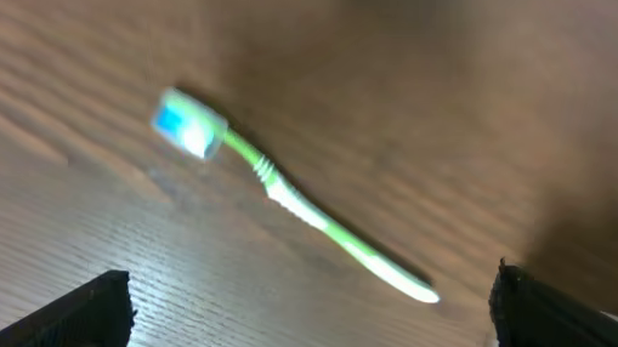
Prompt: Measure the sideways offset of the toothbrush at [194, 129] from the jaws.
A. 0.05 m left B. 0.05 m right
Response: A. 0.05 m left

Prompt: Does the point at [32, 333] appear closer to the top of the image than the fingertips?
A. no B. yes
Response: A. no

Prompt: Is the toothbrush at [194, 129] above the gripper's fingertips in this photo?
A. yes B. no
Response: A. yes

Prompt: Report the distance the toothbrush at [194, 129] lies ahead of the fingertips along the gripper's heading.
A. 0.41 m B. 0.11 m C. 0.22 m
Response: B. 0.11 m

